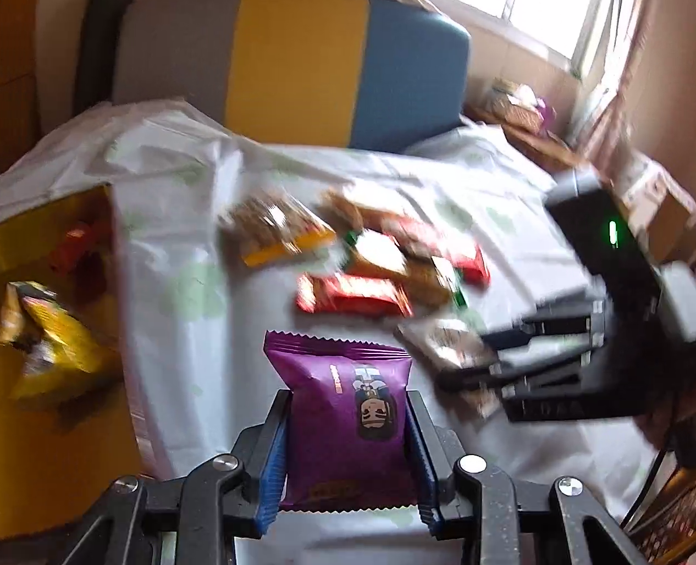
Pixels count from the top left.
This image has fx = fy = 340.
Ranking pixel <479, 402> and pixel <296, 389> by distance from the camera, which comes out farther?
pixel <479, 402>
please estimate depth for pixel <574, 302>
about 19.6 cm
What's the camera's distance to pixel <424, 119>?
about 98.0 cm
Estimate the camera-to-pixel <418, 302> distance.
about 27.1 cm
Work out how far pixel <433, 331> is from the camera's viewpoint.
about 23.7 cm
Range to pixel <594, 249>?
about 11.0 cm
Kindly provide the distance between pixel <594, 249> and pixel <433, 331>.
about 14.1 cm
